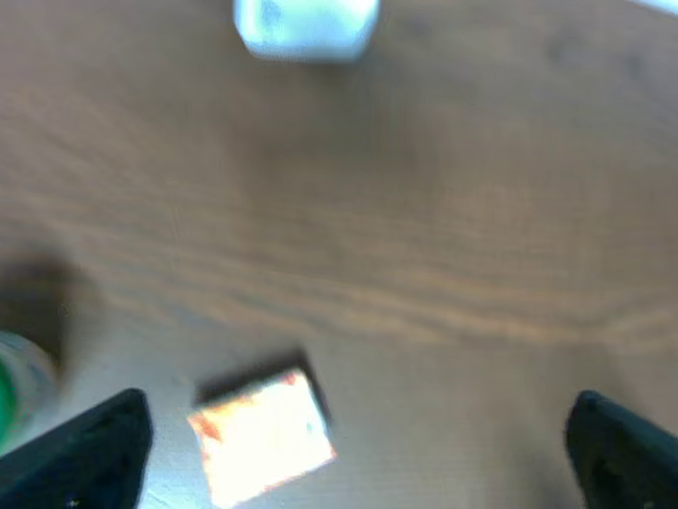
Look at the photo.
What depth does the camera see the spot at (389, 426) at?
A: 31.4 centimetres
B: 21.3 centimetres
-> A
How far does the camera sit from the spot at (208, 184)?
A: 52.6 centimetres
B: 17.4 centimetres
C: 30.2 centimetres
D: 91.5 centimetres
-> C
Depth to the spot at (372, 461), please.
A: 30.8 centimetres
B: 99.1 centimetres
C: 17.2 centimetres
D: 55.3 centimetres
-> A
How much distance separates the camera from the spot at (222, 310)?
A: 29.5 centimetres
B: 48.5 centimetres
-> A
How far is the spot at (314, 270) from me, looking through this camera?
A: 20.9 centimetres
B: 47.1 centimetres
C: 31.4 centimetres
D: 13.9 centimetres
-> C
what is distance between the spot at (314, 270) and the spot at (17, 233)
A: 17.7 centimetres
B: 34.2 centimetres
C: 9.1 centimetres
-> A
What's the distance from my viewpoint to the spot at (150, 243)?
A: 28.9 centimetres
B: 61.4 centimetres
C: 130.7 centimetres
-> A
